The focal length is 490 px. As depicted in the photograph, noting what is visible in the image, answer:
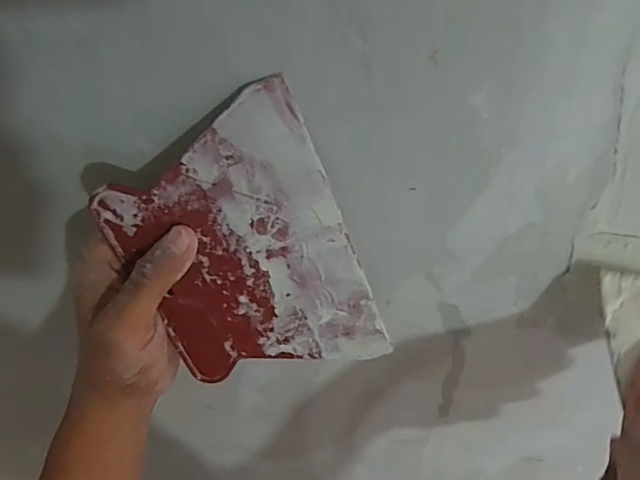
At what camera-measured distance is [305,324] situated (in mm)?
295

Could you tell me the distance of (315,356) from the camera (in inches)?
11.97

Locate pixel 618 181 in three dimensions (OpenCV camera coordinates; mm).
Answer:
(136, -27, 225)

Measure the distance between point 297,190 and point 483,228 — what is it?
10.0 centimetres

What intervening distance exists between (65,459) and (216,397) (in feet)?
0.554

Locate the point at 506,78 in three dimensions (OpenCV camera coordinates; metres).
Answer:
(0.079, -0.069, 0.210)

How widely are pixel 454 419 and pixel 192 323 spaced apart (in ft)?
0.675

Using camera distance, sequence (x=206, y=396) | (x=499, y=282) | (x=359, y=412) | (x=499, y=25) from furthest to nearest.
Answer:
(x=206, y=396) > (x=359, y=412) > (x=499, y=282) > (x=499, y=25)

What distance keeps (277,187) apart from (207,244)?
0.170 ft

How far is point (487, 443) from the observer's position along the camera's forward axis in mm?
374

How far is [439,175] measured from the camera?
248mm

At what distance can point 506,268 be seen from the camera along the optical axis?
27.3 centimetres

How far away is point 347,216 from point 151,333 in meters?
0.121

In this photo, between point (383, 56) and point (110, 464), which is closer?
point (383, 56)

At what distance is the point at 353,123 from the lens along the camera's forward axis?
0.239m

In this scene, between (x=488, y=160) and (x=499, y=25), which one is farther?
(x=488, y=160)

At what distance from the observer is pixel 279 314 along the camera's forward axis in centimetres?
29.1

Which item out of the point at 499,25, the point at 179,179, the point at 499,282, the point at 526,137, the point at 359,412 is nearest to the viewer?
the point at 499,25

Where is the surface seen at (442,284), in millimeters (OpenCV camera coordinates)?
(72, 27, 293)

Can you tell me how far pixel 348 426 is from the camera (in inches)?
16.02

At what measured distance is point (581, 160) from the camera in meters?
0.225

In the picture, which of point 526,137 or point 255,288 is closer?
point 526,137

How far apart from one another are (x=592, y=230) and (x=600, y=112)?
0.063 m
